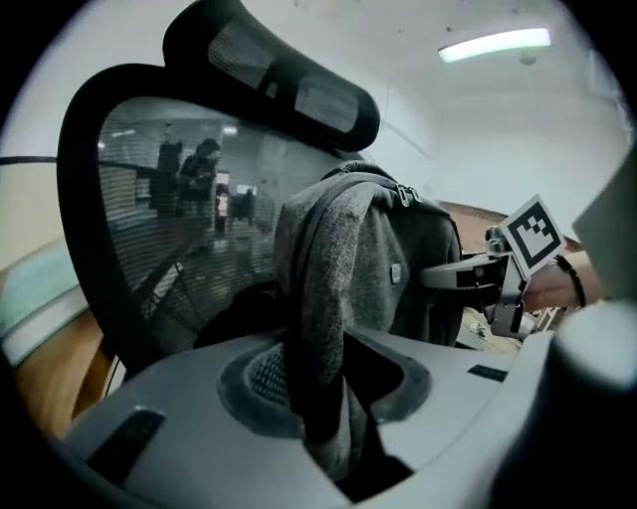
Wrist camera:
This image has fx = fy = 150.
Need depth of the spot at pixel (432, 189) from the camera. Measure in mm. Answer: It's about 2226 mm away.
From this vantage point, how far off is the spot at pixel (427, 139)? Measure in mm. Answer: It's roughly 1841 mm from the lens.
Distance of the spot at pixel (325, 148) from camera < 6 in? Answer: No
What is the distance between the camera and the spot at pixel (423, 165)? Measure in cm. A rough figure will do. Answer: Around 203 cm.
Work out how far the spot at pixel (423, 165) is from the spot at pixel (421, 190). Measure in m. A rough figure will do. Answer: About 0.43 m.
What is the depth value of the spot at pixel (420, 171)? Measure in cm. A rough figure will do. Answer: Maybe 205 cm.
